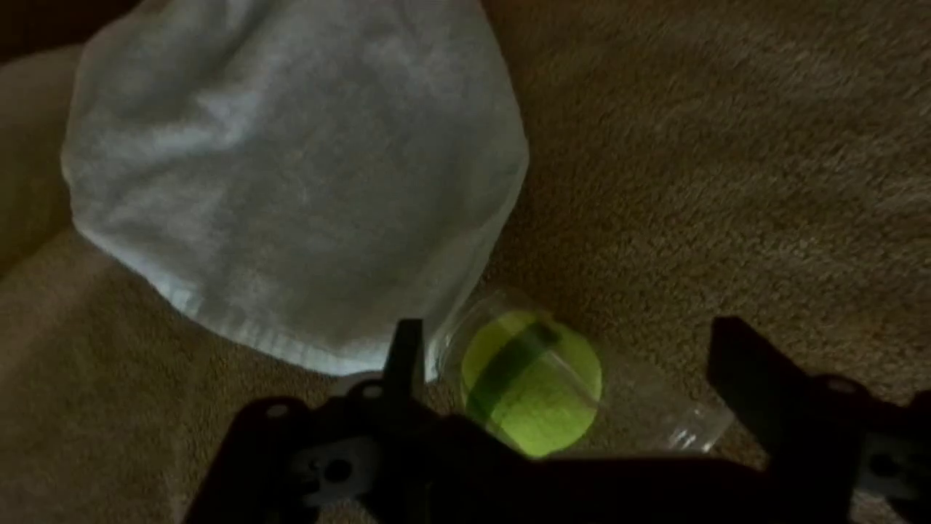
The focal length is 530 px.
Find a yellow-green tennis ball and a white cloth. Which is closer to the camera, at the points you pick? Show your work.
Yellow-green tennis ball: pixel (532, 366), depth ~ 22.3 cm
White cloth: pixel (295, 151), depth ~ 33.5 cm
Compare the depths: 22.3 < 33.5
Closer: yellow-green tennis ball
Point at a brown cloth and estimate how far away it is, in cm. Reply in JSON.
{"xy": [725, 199], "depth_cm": 26.0}
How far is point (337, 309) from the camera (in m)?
0.31
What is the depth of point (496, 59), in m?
0.30
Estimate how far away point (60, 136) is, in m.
0.42
